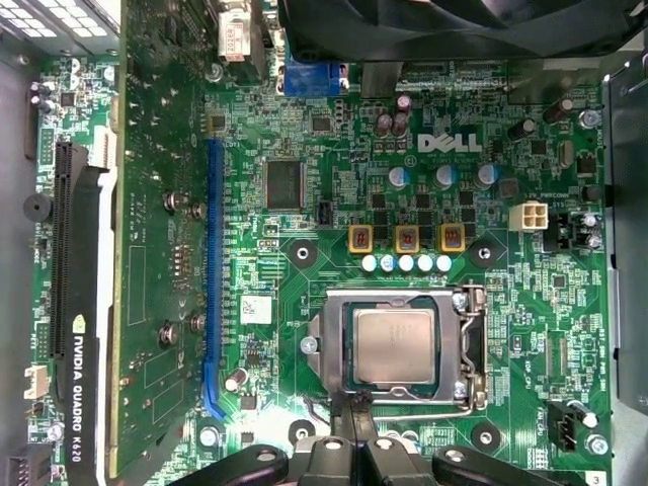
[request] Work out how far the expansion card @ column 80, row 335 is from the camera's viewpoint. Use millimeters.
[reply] Around 100 mm.
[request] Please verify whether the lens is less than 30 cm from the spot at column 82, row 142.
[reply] Yes.
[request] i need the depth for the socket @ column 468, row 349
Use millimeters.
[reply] Around 163 mm.
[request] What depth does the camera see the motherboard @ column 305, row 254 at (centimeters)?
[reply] Around 16.9 cm.
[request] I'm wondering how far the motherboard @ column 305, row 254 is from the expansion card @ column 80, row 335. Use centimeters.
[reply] Around 9.0 cm.
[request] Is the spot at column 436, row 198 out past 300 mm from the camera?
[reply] No.
